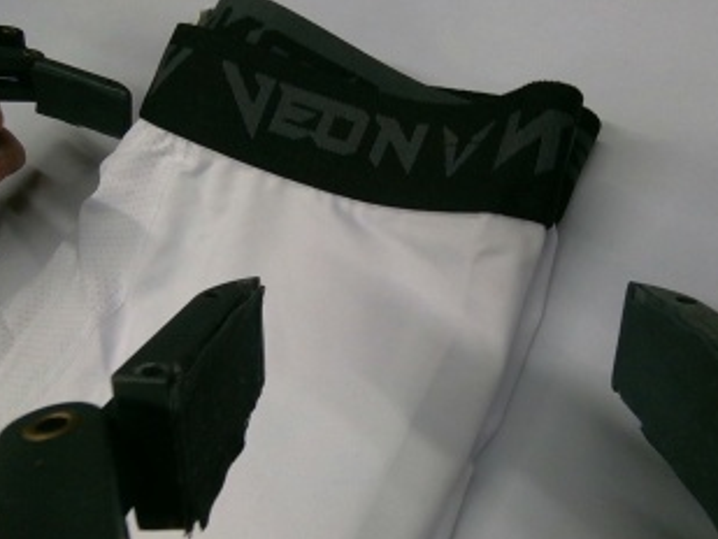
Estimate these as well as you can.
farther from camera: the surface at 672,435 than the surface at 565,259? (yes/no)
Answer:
no
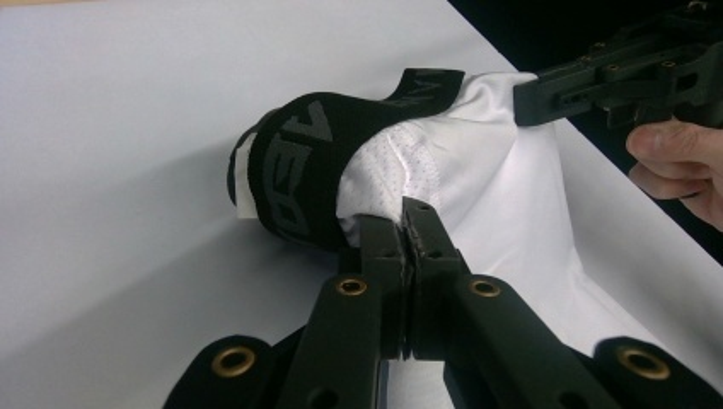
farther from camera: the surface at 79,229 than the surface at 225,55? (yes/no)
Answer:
no
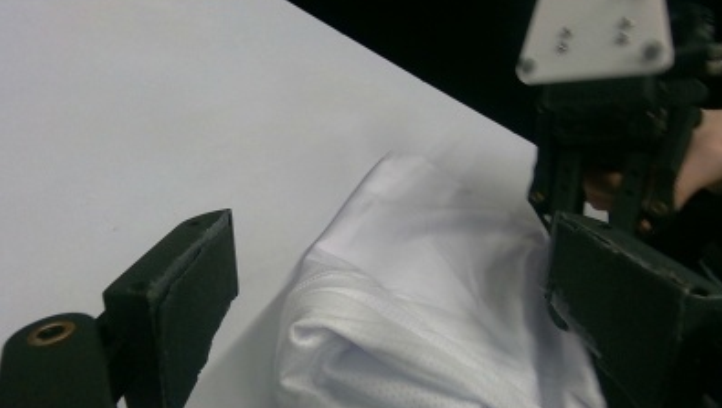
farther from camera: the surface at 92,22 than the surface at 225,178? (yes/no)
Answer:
yes
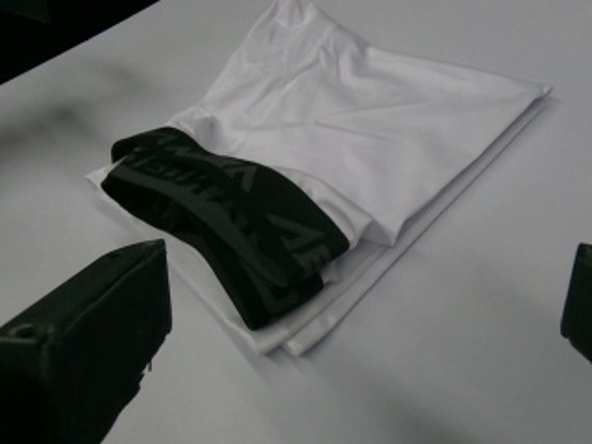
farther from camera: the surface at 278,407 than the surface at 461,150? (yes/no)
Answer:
no
